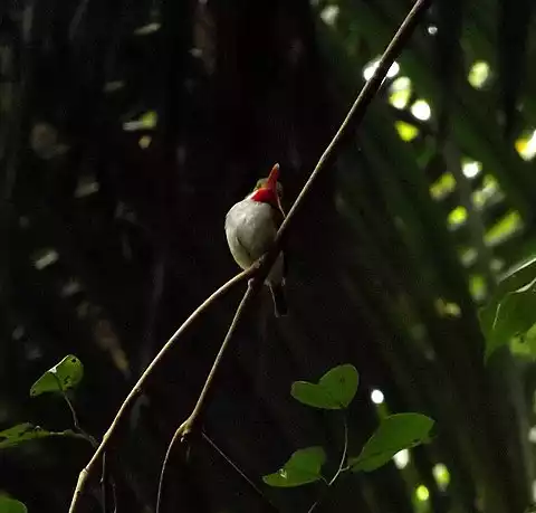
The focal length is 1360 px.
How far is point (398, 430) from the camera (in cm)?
89.3
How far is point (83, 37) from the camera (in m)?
1.201
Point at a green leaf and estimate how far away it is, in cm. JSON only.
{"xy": [392, 439], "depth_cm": 89.3}
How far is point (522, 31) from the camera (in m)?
0.935
